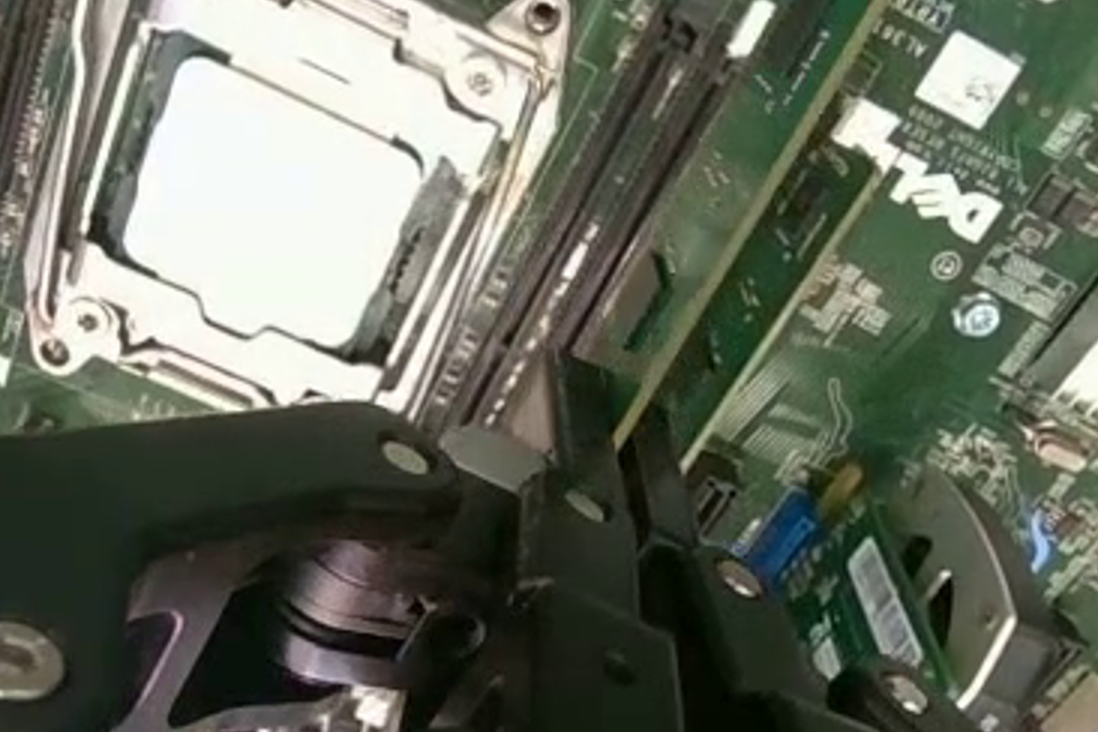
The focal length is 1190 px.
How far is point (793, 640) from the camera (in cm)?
12.4
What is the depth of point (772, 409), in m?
0.225
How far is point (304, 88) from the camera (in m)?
0.192
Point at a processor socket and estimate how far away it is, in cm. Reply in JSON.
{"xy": [298, 154], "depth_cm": 19.6}
